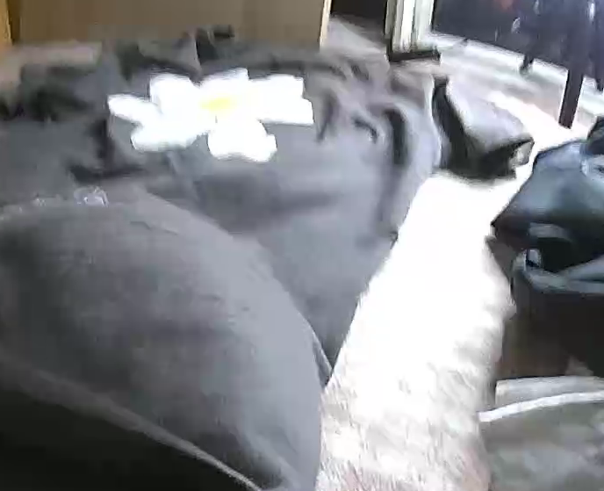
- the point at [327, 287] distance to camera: 11.9 in.
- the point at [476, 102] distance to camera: 17.7 in.
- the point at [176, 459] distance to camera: 5.3 in.
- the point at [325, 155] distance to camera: 15.8 in.
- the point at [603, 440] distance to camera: 7.3 in.
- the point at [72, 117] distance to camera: 18.6 in.
